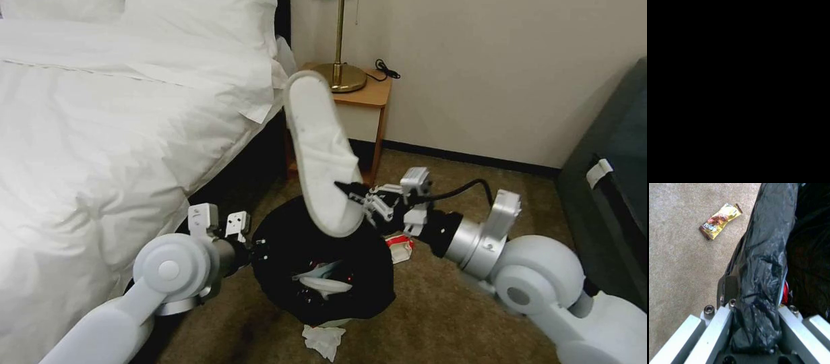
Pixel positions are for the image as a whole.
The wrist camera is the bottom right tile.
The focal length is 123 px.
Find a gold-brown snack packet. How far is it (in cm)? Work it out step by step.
Position in the image: (719, 221)
Edge pixels: (703, 235), (738, 205)
Span in the image = sqrt((738 - 703)^2 + (235 - 205)^2) = 46 px
Physical span ≈ 19.8 cm
Depth = focal length * physical span / span in the image = 123 * 19.8 / 46 = 52.9 cm
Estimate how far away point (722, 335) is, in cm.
7.2
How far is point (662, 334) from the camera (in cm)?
39.0
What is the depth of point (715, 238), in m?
0.529
